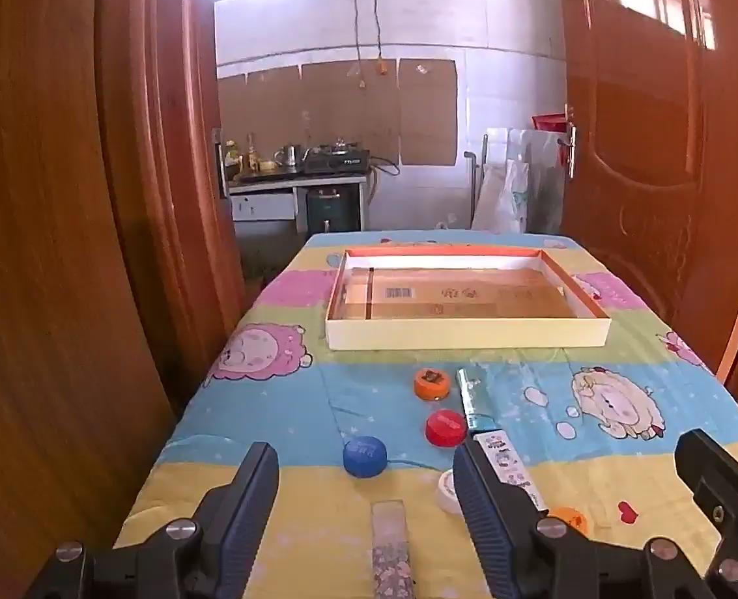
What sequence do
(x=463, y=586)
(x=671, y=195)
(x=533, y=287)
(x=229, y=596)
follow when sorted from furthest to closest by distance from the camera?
(x=671, y=195) > (x=533, y=287) > (x=463, y=586) > (x=229, y=596)

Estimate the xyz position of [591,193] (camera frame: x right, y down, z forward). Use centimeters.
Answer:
(65.3, -33.3, 102.9)

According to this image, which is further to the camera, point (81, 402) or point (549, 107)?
point (549, 107)

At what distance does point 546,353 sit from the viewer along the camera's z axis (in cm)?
37.2

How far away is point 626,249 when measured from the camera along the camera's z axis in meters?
0.865

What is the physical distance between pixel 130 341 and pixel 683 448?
348 millimetres

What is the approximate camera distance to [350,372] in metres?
0.357

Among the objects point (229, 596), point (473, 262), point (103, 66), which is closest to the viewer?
point (229, 596)

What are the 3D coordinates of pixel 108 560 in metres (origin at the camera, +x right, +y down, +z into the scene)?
(-0.056, 0.054, 0.058)

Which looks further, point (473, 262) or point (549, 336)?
point (473, 262)

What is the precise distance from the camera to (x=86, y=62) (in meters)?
0.194

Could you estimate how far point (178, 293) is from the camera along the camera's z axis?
36.3 centimetres

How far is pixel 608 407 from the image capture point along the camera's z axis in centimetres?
29.0

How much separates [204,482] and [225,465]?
0.068ft

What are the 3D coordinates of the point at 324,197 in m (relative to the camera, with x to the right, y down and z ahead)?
(-0.223, -0.515, 1.962)

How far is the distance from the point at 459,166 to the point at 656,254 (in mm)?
1638

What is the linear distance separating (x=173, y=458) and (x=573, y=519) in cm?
27.6

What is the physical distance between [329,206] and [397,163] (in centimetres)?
56.0

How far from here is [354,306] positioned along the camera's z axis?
46.8cm

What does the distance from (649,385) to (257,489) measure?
0.377 m

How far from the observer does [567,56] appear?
100.6 centimetres

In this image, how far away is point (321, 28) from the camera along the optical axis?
1953 mm

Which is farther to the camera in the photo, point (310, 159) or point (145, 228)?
point (310, 159)
